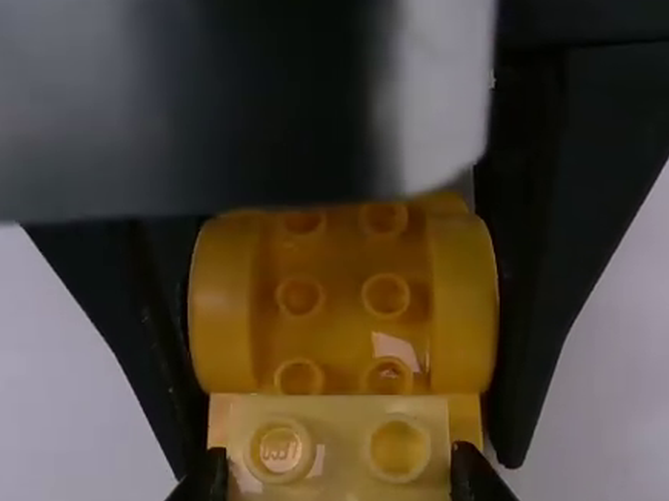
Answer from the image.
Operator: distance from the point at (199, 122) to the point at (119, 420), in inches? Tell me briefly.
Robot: Around 4 inches, point to point.
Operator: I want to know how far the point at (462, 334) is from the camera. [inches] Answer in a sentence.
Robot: That's 4 inches.
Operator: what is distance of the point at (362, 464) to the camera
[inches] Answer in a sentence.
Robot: It's 3 inches away.
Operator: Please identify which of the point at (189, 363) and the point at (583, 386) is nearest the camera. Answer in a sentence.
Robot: The point at (189, 363) is closest.
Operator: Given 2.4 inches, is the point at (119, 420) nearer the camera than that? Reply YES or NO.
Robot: NO
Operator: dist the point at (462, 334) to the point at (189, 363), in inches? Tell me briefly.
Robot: Estimated: 2 inches.
